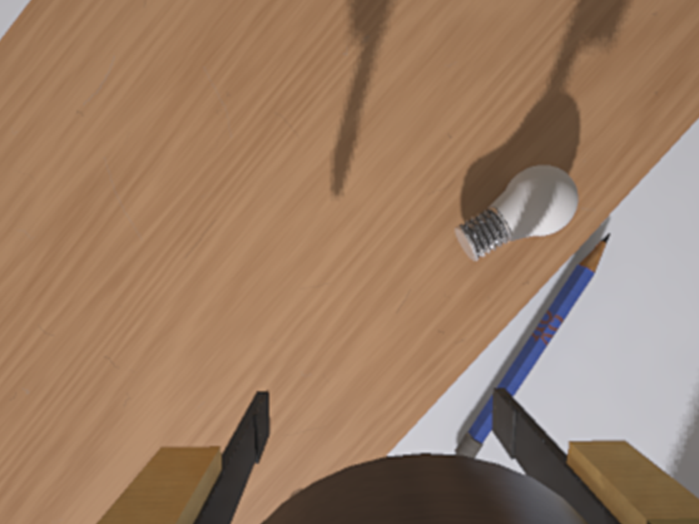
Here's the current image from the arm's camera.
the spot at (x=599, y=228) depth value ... 188 mm.
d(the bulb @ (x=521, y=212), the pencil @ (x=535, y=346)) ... 62 mm.
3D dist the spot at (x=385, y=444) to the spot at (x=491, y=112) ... 158 mm.
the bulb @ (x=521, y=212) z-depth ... 163 mm.
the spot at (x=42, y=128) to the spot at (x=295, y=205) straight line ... 112 mm.
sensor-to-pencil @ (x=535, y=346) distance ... 183 mm.
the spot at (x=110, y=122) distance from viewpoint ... 188 mm.
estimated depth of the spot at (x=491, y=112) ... 185 mm.
